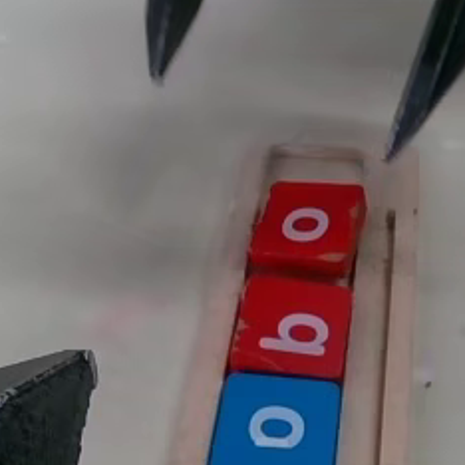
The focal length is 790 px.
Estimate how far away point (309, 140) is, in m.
0.27
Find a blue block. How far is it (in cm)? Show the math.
Position in the image: (277, 422)
Edges: (217, 424), (336, 437)
Apparent size = sqrt((336 - 217)^2 + (437 - 424)^2) = 120 px
Actual size ≈ 3.0 cm
Depth = focal length * actual size / apparent size = 790 * 3.0 / 120 = 19.8 cm
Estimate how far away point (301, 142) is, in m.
0.26
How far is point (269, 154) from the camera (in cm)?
25.9
